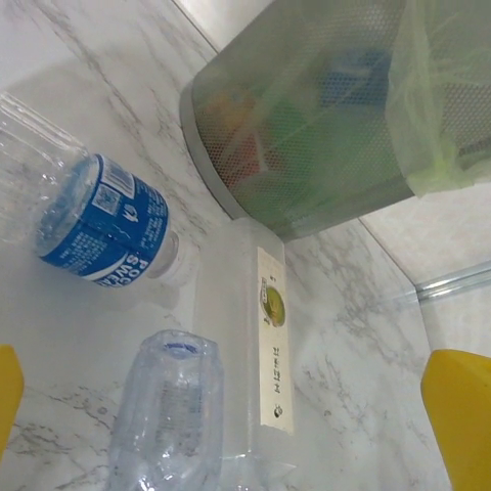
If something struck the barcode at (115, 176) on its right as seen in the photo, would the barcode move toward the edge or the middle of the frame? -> the edge
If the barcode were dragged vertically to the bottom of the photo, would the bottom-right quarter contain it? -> no
